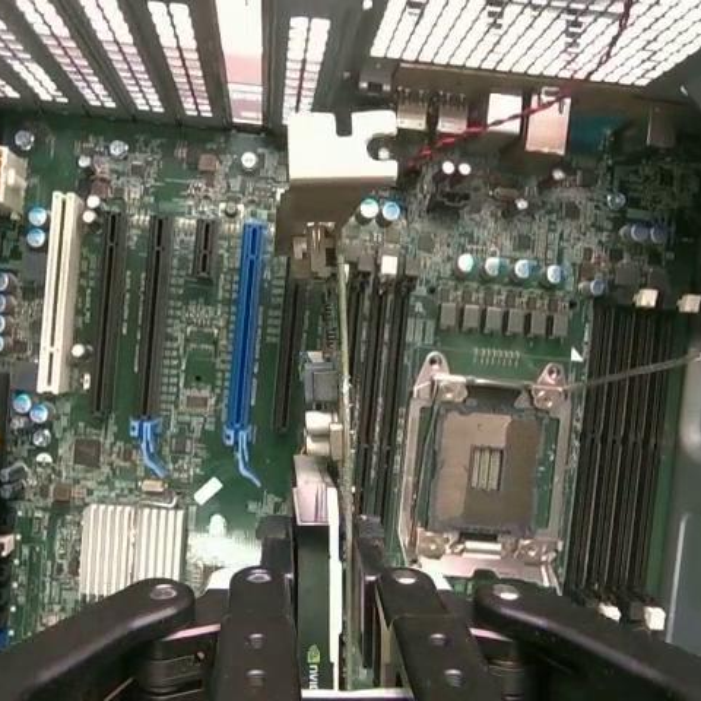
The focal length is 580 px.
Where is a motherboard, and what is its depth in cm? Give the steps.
Pixel: (171, 349)
Edge pixels: (10, 377), (603, 402)
Span in pixels = √((603 − 10)² + (402 − 377)²) = 594 px
Actual span ≈ 26.7 cm
Distance from the camera = focal length × actual span ÷ span in pixels = 580 × 26.7 ÷ 594 = 26.1 cm
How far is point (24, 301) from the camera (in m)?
0.255
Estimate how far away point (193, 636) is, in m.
0.096
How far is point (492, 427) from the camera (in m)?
0.263
